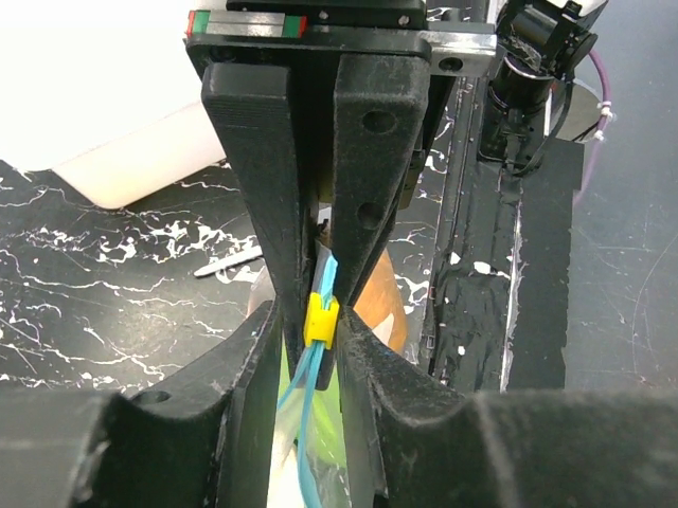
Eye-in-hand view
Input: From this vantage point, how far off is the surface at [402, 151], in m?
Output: Around 0.117 metres.
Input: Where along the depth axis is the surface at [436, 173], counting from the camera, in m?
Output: 0.519 metres from the camera.
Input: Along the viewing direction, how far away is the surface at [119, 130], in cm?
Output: It's about 36.3 centimetres away.
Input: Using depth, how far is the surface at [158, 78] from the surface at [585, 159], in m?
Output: Straight line: 0.458 metres.
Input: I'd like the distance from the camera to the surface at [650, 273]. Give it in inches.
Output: About 18.7 inches.
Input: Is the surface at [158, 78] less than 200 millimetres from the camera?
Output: No
